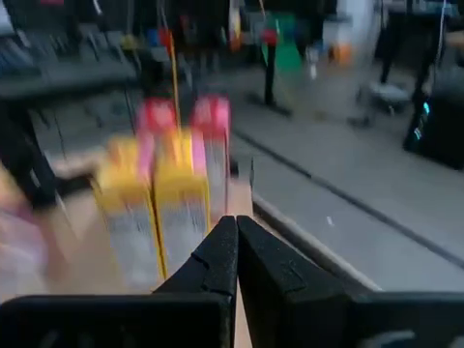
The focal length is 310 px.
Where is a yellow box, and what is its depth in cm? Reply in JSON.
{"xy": [180, 178], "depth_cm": 23.5}
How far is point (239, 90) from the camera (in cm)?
391.6
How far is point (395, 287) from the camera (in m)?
1.46
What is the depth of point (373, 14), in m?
3.99
